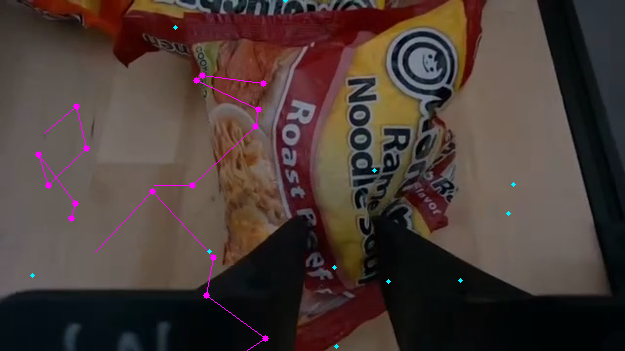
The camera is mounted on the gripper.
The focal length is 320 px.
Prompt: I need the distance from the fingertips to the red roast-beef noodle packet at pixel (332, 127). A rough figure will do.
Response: Estimated at 4 centimetres.

